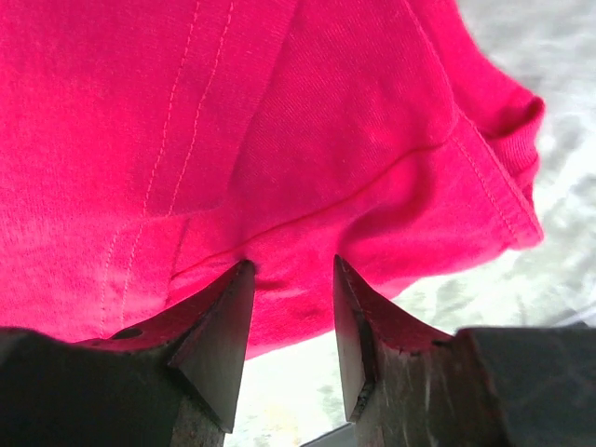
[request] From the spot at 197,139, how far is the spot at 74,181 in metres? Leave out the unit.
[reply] 0.037
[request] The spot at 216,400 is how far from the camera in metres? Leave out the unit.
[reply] 0.089
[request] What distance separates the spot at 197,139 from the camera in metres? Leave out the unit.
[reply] 0.106
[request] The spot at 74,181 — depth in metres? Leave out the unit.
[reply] 0.104
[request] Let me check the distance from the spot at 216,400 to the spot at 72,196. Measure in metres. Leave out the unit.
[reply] 0.071
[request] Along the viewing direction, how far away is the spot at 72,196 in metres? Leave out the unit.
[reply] 0.106
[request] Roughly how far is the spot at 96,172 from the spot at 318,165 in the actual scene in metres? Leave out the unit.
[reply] 0.067
